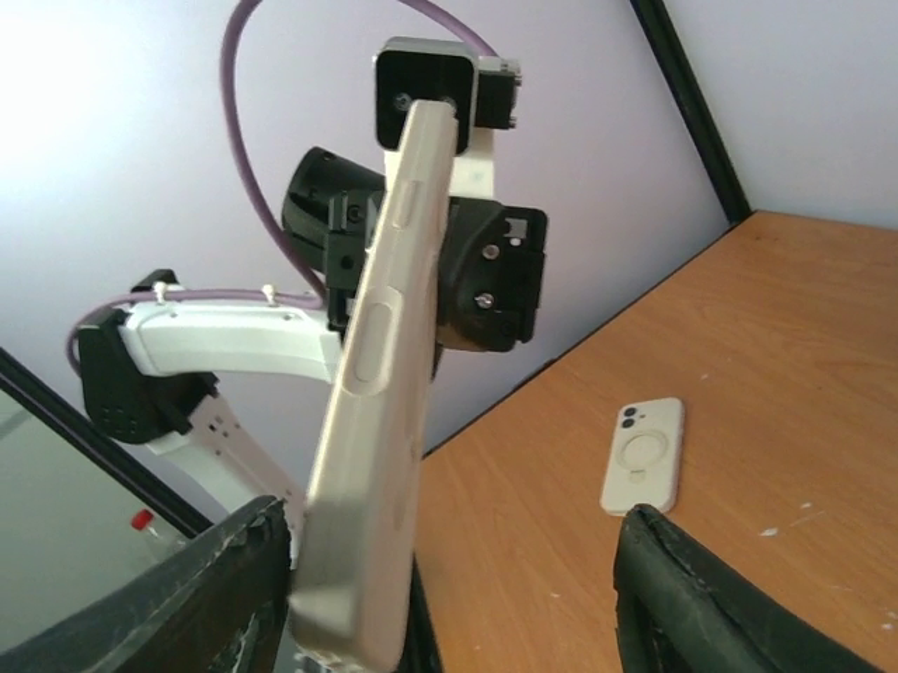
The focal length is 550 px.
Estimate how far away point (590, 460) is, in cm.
63.9
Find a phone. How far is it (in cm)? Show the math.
Location: (647, 442)
Opposite edges: (611, 453), (679, 460)
Size in pixels = √((679 − 611)² + (460 − 453)²) = 68 px
True size ≈ 7.4 cm
Depth = focal length × true size ÷ size in pixels = 550 × 7.4 ÷ 68 = 59.9 cm
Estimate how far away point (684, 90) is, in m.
0.81
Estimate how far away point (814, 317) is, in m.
0.61
